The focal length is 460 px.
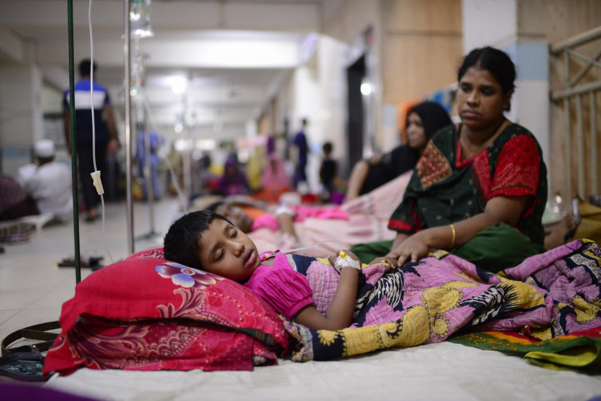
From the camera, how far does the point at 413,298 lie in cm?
149

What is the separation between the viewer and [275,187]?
8.77m

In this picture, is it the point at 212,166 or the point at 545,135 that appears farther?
the point at 212,166

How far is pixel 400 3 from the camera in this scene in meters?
6.23

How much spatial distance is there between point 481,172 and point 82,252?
2768mm

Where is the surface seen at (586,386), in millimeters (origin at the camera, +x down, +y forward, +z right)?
(426, 1044, 654)

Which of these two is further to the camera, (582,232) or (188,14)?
(188,14)

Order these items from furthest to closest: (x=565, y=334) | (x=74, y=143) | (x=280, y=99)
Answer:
(x=280, y=99), (x=74, y=143), (x=565, y=334)

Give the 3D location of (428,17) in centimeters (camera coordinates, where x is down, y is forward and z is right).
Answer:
(-252, 625, 176)

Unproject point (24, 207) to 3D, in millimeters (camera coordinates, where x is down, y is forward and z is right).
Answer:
(81, 5359, -3248)

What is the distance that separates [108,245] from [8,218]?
2.26m

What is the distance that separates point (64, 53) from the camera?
10359 millimetres

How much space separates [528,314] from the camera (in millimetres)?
1402

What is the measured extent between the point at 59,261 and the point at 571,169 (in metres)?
3.69

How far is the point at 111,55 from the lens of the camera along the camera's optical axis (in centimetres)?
1054

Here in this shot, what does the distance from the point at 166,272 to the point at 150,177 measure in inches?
122

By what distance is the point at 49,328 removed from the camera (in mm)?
1648

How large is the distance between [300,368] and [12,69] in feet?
39.1

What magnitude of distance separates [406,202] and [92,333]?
1437mm

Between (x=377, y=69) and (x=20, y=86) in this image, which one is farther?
(x=20, y=86)

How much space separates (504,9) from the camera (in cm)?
344

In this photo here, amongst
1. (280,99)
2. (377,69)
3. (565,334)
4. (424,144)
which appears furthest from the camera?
(280,99)

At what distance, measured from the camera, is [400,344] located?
135 centimetres
